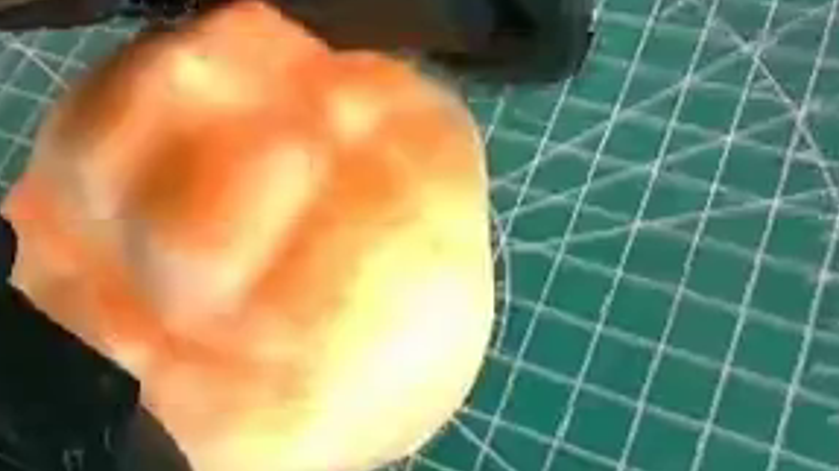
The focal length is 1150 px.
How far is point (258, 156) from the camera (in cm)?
15.1
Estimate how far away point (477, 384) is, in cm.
17.6
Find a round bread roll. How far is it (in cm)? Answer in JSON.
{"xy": [247, 206], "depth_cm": 14.9}
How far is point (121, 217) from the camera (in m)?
0.15
